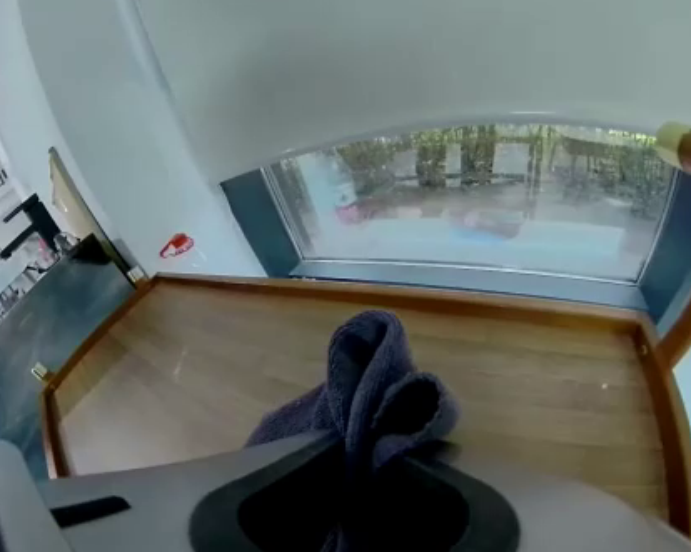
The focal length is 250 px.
[INFO] measured depth of the cloth at <374, 377> (cm): 9.0
[INFO] the spot at <154, 210> depth (from camera) (cm): 44.9
[INFO] estimated 3D distance, the spot at <521, 411> to the spot at <154, 210> (cm): 63.0
[INFO] dist the spot at <174, 351> to the cloth at <374, 377> (cm): 25.8
[INFO] measured distance the spot at <576, 334> to the spot at <414, 441> (cm): 14.6
[INFO] the spot at <521, 411> depth from viewpoint (cm): 10.7
[INFO] the spot at <246, 202> z-depth (cm): 60.8
[INFO] camera depth of the spot at <414, 441> (cm): 7.4
